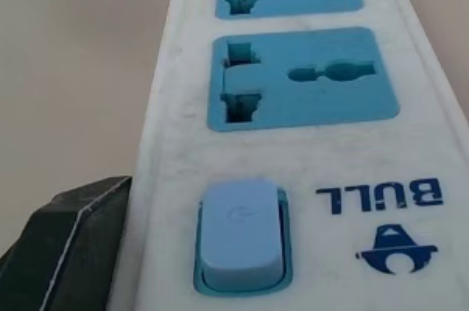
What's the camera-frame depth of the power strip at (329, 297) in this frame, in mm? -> 74 millimetres
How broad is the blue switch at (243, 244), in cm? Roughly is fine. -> 1 centimetre
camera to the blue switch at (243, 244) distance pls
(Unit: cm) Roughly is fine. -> 8 centimetres
